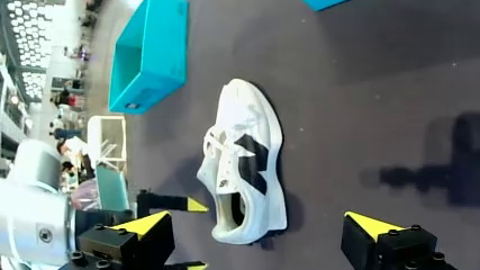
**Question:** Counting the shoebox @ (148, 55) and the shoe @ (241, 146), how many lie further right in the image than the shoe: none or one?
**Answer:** none

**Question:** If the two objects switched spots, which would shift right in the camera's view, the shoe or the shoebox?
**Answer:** the shoebox

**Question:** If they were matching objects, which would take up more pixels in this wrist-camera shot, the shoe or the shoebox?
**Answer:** the shoe

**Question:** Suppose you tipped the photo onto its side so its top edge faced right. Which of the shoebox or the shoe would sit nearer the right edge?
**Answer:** the shoebox

